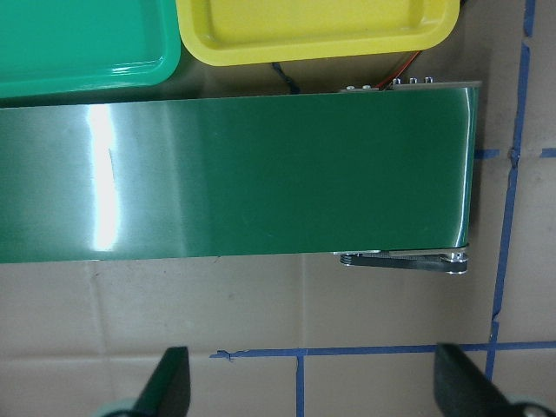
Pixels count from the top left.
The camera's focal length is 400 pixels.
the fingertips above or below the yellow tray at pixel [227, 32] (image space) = below
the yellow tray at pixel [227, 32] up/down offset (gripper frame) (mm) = up by 212
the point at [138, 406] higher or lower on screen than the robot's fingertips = lower
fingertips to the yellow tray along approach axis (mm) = 263
